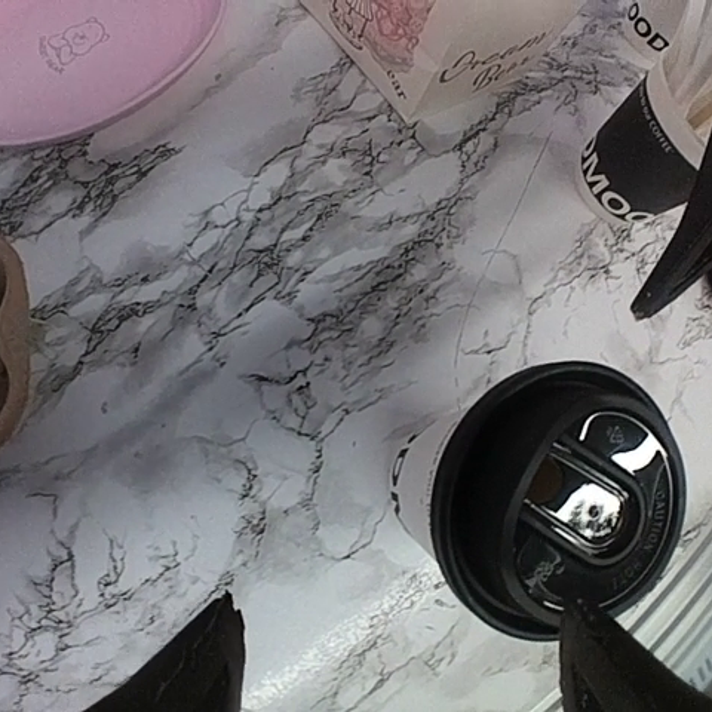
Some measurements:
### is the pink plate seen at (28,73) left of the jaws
yep

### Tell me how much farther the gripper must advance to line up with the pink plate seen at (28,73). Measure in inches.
8.1 in

